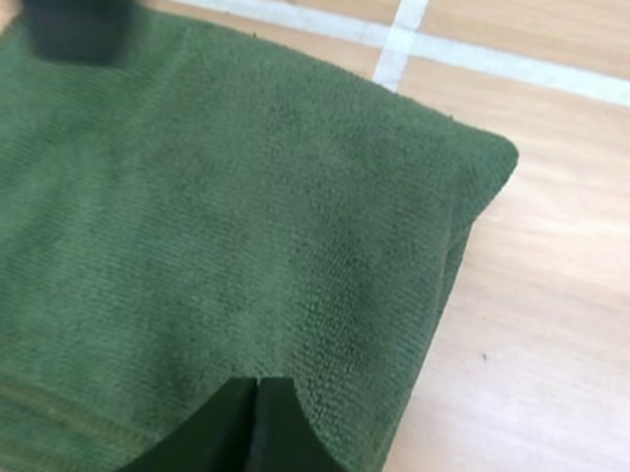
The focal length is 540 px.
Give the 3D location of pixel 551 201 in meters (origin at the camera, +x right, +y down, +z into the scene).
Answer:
(0.094, -0.013, 0.215)

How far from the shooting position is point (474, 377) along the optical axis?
0.644ft

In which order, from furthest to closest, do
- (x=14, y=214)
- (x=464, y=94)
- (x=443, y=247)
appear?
(x=464, y=94) → (x=14, y=214) → (x=443, y=247)

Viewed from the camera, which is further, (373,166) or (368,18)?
(368,18)

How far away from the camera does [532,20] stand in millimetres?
243

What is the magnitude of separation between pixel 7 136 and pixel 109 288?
0.258 ft

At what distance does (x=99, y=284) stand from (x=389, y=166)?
11.0 cm

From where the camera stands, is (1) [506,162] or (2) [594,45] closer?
(1) [506,162]

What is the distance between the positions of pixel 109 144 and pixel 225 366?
10.0cm

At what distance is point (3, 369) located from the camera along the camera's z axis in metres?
0.19

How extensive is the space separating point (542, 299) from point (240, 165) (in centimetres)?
12.4

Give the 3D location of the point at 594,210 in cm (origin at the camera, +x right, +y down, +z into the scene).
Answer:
(11.0, -1.0, 21.3)

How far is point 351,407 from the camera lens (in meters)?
0.17

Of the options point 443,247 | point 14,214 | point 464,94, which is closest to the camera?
point 443,247

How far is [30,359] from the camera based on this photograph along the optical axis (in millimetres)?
186

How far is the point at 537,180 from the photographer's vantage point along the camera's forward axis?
218 mm

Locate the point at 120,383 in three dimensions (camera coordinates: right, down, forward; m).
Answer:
(-0.066, 0.050, 0.182)

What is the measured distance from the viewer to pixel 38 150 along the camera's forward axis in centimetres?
21.3

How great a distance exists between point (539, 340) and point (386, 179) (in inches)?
3.28

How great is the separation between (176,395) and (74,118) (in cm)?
11.8

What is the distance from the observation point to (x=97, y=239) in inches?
7.81

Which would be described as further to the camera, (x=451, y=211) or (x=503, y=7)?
(x=503, y=7)

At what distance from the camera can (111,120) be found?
216mm
